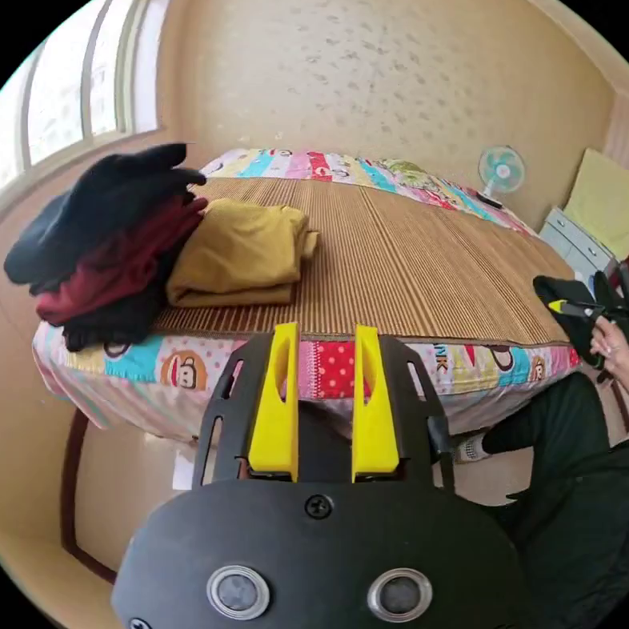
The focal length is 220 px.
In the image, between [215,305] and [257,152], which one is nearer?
[215,305]

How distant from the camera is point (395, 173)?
126.7 centimetres

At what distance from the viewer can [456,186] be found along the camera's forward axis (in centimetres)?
143.0

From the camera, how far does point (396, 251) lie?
553 millimetres

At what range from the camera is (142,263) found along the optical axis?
271 millimetres

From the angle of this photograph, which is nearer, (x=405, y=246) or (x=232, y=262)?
(x=232, y=262)

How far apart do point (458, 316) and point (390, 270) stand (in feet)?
0.60

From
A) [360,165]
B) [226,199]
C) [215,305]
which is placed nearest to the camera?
[215,305]

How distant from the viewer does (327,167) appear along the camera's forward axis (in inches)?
44.68

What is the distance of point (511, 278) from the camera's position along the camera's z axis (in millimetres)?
571

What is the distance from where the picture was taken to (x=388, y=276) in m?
0.47

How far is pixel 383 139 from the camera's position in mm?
1351

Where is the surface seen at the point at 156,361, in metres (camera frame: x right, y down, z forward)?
(-0.239, 0.065, 0.288)

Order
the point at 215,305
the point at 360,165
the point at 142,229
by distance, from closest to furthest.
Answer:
the point at 142,229 < the point at 215,305 < the point at 360,165

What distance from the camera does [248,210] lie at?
0.48 meters

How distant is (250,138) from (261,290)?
168.1 centimetres

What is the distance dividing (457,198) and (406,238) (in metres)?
0.97

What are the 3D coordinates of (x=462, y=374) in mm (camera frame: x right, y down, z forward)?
(265, 103, 339)

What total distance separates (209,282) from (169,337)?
108 millimetres

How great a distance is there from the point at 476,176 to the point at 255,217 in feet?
6.63

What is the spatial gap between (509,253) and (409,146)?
3.969 ft

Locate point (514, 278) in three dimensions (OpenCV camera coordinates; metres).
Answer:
(0.674, -0.140, 0.576)

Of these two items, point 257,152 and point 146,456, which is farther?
point 257,152
